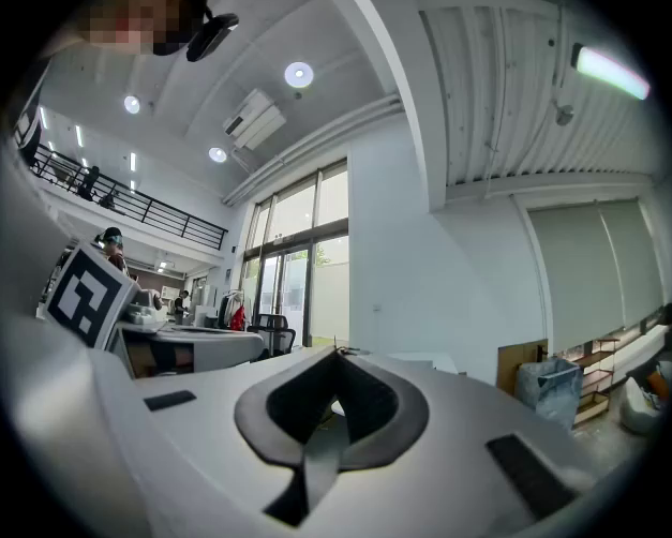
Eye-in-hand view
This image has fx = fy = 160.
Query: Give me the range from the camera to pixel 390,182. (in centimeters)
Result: about 219 cm
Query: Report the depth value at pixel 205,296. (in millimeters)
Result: about 4130 mm
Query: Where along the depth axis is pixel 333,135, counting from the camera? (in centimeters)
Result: about 291 cm
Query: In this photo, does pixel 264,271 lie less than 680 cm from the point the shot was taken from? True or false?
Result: true
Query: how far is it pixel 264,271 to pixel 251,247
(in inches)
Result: about 50 in
